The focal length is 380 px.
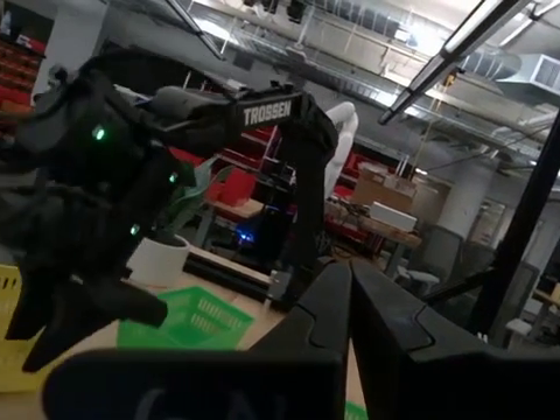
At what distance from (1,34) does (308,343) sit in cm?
488.3

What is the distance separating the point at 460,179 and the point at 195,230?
3.190 m

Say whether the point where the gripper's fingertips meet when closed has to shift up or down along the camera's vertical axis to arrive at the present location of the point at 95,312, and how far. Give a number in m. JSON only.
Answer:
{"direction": "down", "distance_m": 0.058}

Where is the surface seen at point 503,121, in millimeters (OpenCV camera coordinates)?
(2321, -918, 3701)

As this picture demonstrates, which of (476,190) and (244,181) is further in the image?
(476,190)

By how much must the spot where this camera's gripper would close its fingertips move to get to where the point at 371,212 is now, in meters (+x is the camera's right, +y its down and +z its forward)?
(0.567, -0.001, 2.267)

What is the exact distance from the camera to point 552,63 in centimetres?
270.7

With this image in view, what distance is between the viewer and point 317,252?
2.419 feet

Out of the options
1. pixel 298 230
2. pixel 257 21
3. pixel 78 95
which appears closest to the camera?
pixel 78 95

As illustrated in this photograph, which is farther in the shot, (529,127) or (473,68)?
(529,127)

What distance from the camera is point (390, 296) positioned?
7.8 cm

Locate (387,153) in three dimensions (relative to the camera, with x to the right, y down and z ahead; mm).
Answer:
(1345, -703, 4597)

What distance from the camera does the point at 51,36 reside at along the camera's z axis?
4649 mm

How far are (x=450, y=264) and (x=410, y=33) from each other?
2.028m

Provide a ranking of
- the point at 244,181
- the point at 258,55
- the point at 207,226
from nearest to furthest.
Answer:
1. the point at 244,181
2. the point at 207,226
3. the point at 258,55

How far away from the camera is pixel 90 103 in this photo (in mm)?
288

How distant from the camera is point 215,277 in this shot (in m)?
0.790

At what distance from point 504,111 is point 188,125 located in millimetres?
4190

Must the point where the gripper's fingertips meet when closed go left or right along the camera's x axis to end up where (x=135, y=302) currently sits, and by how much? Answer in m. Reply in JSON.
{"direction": "left", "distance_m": 0.135}

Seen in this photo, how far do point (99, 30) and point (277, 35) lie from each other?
6.822 feet

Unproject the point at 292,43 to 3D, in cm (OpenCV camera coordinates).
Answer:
(15.4, -198.0, 451.4)

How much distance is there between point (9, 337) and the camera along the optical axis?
34.4cm

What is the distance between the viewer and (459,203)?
14.360 ft

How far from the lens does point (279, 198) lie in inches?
119.68

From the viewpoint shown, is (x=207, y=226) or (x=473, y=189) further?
(x=473, y=189)

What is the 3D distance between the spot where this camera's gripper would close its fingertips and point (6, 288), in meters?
0.450

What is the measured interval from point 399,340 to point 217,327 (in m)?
0.529
